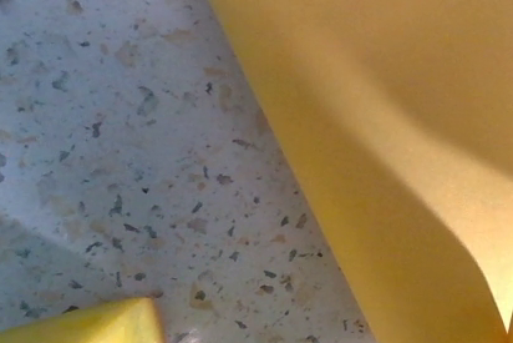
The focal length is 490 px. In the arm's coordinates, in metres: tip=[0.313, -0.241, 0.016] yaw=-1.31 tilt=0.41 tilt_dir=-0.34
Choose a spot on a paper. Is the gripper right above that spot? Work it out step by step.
Paper: pixel (457, 25)
Going straight down, the gripper lands at: (322, 308)
Error right in the picture ≈ 0.026 m
Error up in the picture ≈ 0.057 m
Picture right, in the arm's axes = (cos(yaw), sin(yaw)) = (cos(-1.31), sin(-1.31)) = (0.258, -0.966)
Picture up, in the arm's axes = (-sin(yaw), cos(yaw)) = (0.966, 0.258)
Move = error right · picture right + error up · picture up = 0.026 · (0.258, -0.966) + 0.057 · (0.966, 0.258) = (0.062, -0.010) m
Goal = tip + move = (0.313, -0.241) + (0.062, -0.010) = (0.375, -0.251) m
Length of the move = √(0.062² + (-0.010)²) = 0.063 m
Lined up (within 0.02 m)? 0.063 ≥ 0.02, so no
